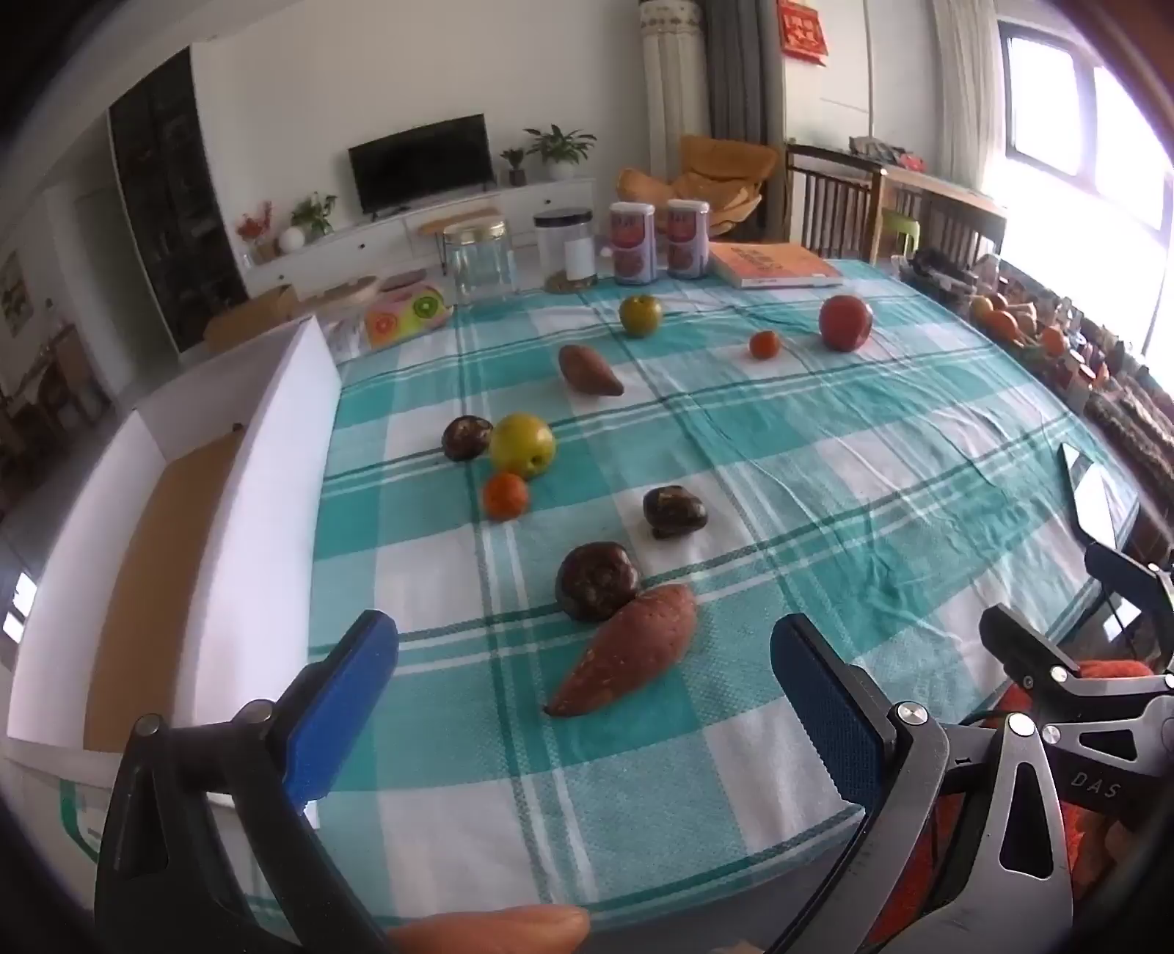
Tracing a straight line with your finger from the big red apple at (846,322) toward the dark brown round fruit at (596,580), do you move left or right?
Left.
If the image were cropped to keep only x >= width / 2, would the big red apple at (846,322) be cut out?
No.
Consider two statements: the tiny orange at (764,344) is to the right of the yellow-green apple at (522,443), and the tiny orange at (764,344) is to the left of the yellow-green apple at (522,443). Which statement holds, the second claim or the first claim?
The first claim.
